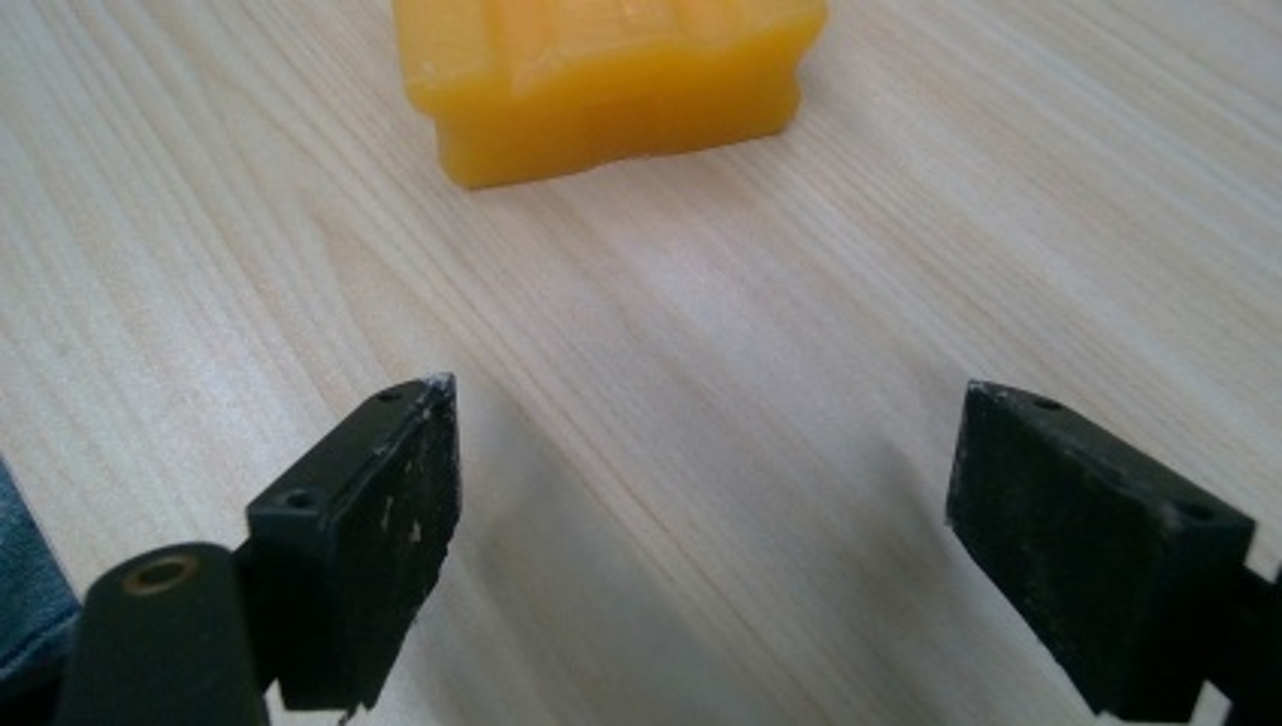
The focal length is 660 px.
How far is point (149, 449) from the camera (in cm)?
11.7
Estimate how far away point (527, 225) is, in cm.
13.0
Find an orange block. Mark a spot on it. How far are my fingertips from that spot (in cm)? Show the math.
Where the fingertips would meet: pixel (691, 400), depth ~ 11.2 cm
Orange block: pixel (563, 86), depth ~ 10.7 cm
Ahead = object depth - fingertip depth = 10.7 - 11.2 = -0.5 cm
Right of the fingertips ~ -2.1 cm
Down from the fingertips ~ -5.2 cm
Total distance = sqrt(ahead**2 + right**2 + down**2) = sqrt((-0.5)**2 + (-2.1)**2 + (-5.2)**2) = 5.6 cm
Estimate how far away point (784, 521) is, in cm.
11.1
